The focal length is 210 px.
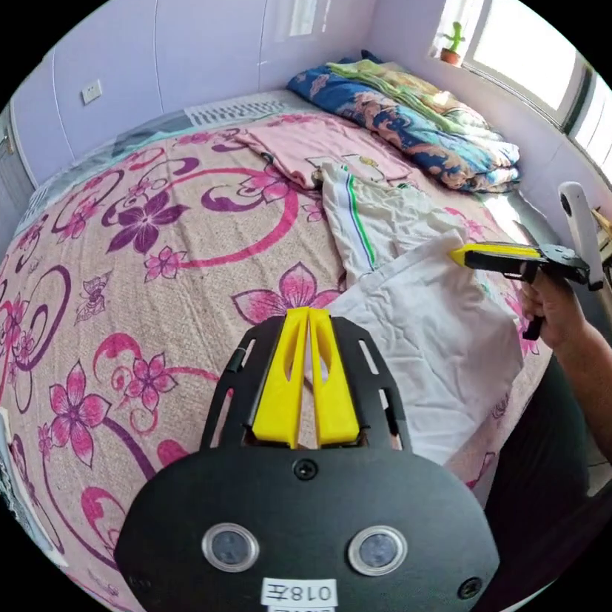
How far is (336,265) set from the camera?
27.1 centimetres

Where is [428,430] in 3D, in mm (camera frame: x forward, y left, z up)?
(178, -134, -136)

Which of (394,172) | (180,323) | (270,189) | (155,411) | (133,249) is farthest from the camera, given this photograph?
(394,172)

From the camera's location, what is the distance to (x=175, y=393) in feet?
0.579

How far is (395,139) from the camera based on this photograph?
0.488m

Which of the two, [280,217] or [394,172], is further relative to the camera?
[394,172]

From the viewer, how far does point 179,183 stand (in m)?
0.322

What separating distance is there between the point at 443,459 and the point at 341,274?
25.7 centimetres

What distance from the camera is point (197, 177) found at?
33.4cm

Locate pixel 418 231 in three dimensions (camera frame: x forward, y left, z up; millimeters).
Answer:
(319, -196, 130)

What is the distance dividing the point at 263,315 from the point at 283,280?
0.169 ft

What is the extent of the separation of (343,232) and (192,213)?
241mm

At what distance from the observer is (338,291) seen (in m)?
0.252

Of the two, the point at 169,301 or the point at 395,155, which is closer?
the point at 169,301

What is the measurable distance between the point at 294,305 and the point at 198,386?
0.136 meters

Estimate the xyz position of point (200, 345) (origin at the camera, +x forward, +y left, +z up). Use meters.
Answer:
(0.204, 0.113, -0.041)

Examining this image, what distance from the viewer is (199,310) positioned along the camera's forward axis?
0.221 m

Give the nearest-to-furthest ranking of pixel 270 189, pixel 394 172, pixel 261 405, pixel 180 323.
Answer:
pixel 261 405
pixel 180 323
pixel 270 189
pixel 394 172

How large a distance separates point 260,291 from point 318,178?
0.251 metres

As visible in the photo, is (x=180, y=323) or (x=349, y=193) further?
(x=349, y=193)

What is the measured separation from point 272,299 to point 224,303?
5.6cm

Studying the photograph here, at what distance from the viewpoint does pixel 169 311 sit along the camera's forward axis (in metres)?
0.216

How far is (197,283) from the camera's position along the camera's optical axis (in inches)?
9.28
